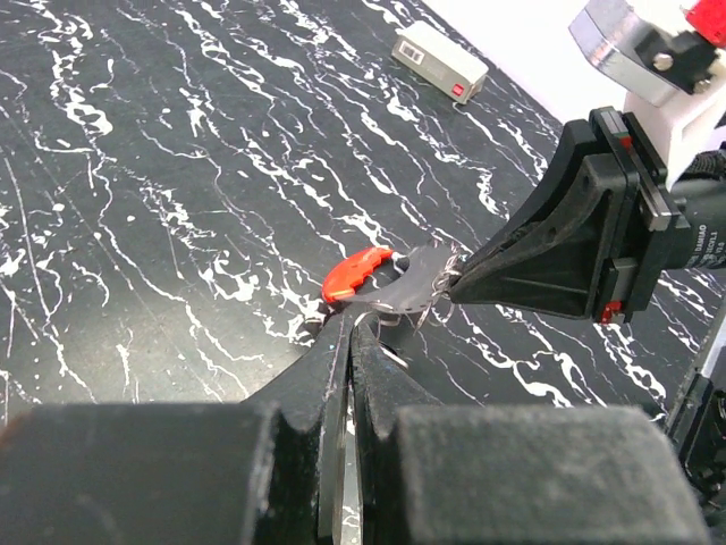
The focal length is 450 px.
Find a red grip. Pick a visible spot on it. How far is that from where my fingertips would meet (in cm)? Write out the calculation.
Where the fingertips would meet: at (349, 332), depth ≈ 14.9 cm
Red grip: at (342, 283), depth ≈ 34.0 cm
Ahead = object depth - fingertip depth = 34.0 - 14.9 = 19.1 cm
Right of the fingertips ≈ -0.8 cm
Down from the fingertips ≈ -1.3 cm
Total distance = sqrt(ahead^2 + right^2 + down^2) = sqrt(19.1^2 + (-0.8)^2 + (-1.3)^2) = 19.2 cm
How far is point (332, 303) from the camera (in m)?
0.342
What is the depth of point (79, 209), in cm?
32.5
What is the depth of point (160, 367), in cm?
28.7
